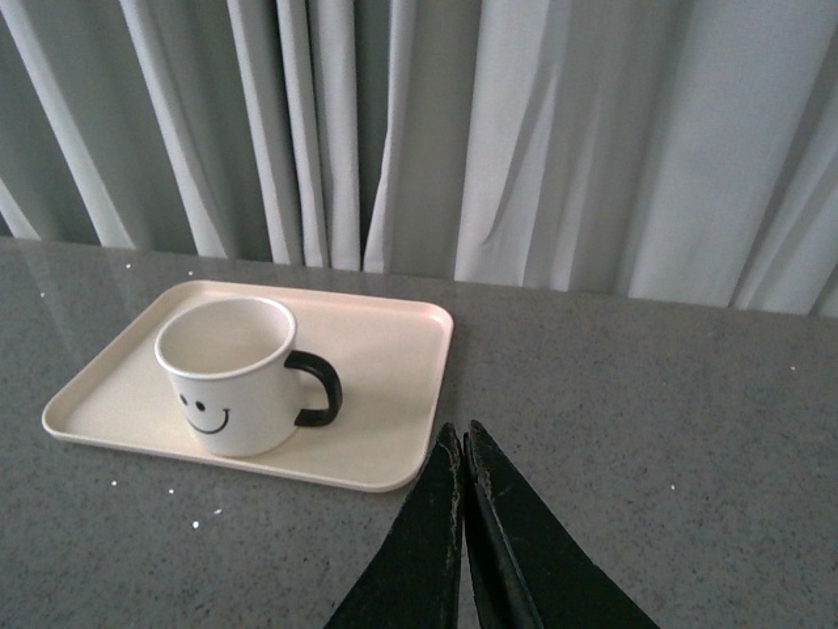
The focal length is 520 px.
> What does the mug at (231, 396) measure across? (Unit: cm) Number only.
8.4
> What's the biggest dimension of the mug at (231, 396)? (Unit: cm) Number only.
11.8
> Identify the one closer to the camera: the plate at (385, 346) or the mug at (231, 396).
mug
